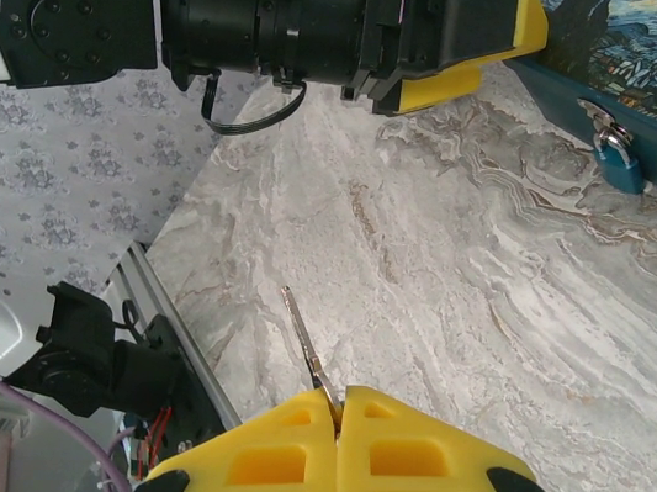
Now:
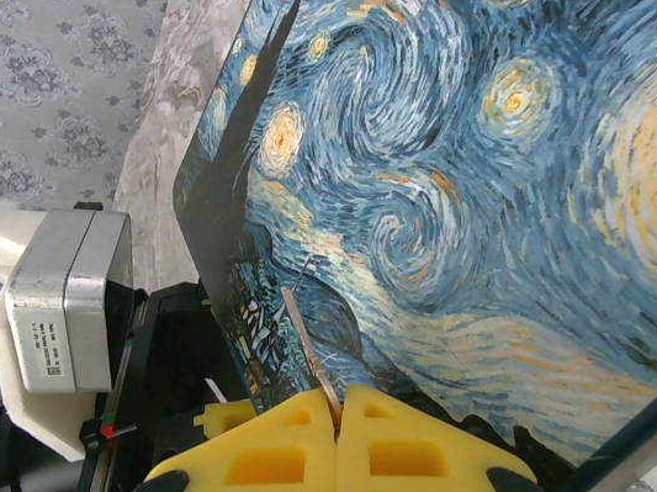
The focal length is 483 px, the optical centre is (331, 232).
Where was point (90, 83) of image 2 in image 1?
hidden
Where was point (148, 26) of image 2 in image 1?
hidden
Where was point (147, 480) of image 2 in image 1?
on the gripper
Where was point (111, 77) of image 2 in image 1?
hidden
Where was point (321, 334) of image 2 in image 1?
moved
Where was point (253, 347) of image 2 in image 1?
moved
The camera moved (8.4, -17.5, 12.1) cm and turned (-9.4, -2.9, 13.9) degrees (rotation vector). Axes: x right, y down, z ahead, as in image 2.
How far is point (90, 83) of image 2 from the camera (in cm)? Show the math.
Same point in image 1: hidden, so can't triangulate
Estimated depth ~ 53.1 cm
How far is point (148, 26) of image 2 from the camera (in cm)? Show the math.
Same point in image 1: hidden, so can't triangulate
Estimated depth ~ 54.4 cm
